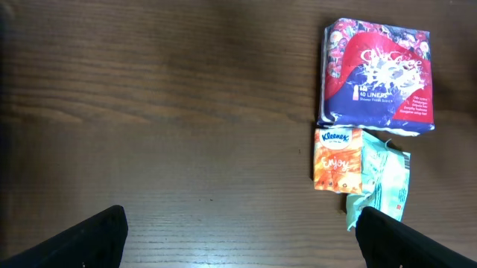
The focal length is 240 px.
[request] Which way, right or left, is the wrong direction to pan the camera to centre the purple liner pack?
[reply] left
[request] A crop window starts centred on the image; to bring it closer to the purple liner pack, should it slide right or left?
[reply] right
